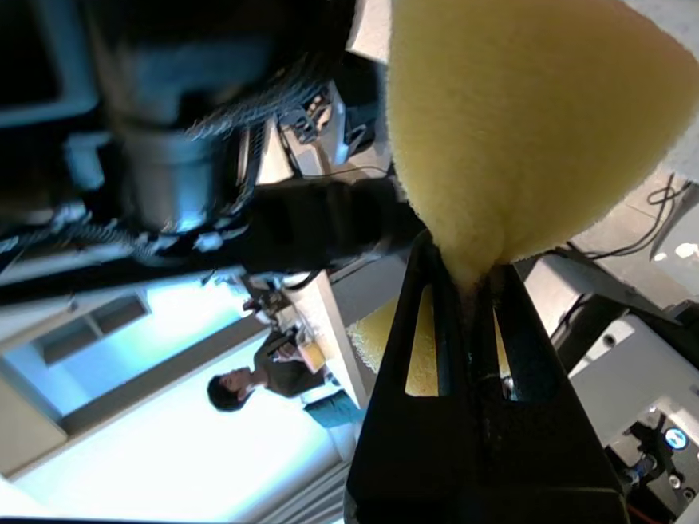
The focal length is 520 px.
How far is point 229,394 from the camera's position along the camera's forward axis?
3.33 metres

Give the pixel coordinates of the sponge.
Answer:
(527,111)

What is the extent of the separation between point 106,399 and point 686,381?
3.80 m

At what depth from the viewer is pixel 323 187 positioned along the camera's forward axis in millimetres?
446

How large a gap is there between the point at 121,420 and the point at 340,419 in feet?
4.80

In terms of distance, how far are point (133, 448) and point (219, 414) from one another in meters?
0.56

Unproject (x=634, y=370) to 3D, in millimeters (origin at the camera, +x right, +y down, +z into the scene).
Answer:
(206, 79, 349)

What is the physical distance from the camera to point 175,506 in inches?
149.10

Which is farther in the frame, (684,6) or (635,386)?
(635,386)

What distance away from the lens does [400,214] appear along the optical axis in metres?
0.50

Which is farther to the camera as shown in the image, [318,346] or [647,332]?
[318,346]

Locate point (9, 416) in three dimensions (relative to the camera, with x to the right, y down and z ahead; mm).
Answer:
(-1924, 884, 3150)

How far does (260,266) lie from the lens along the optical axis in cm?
41.2

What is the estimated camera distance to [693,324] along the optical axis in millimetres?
434

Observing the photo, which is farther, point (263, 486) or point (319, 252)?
point (263, 486)

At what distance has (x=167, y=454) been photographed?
11.990 feet

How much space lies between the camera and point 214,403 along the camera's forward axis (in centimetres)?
335.2

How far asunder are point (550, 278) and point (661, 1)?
0.818 ft
